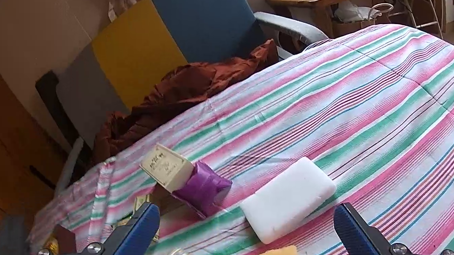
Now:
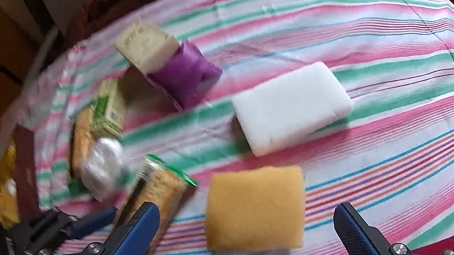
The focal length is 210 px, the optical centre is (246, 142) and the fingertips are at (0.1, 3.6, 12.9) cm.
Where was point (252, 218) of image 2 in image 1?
out of view
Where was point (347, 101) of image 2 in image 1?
[330, 183]
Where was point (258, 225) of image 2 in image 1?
out of view
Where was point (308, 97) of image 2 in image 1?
[297, 190]
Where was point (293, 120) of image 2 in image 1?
[289, 210]
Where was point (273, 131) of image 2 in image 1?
[274, 222]
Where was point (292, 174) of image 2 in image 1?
[289, 251]
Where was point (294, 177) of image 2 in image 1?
[290, 253]
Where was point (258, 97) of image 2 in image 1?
[260, 199]
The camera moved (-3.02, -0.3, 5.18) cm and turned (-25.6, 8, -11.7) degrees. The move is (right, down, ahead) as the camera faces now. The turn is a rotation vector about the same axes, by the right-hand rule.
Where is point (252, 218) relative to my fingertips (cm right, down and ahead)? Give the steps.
Match in image 1: out of view, so can't triangulate
Depth ≈ 12.7 cm
Right of the camera ≈ 0.4 cm
Down from the camera ≈ 4.8 cm
Offset = (right, down, depth) - fingertips = (0.4, 4.8, 12.7) - (0.1, 3.6, 12.9) = (0.3, 1.2, -0.2) cm
Between the fingers? maybe
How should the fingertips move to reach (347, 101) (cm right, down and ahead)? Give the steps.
Match in image 1: (330, 183)
Lens distortion: too large to triangulate
Depth ≈ 16.1 cm
Right of the camera ≈ 8.6 cm
Down from the camera ≈ -3.5 cm
Offset = (right, down, depth) - fingertips = (8.6, -3.5, 16.1) - (0.1, 3.6, 12.9) = (8.5, -7.1, 3.2) cm
Between the fingers? no
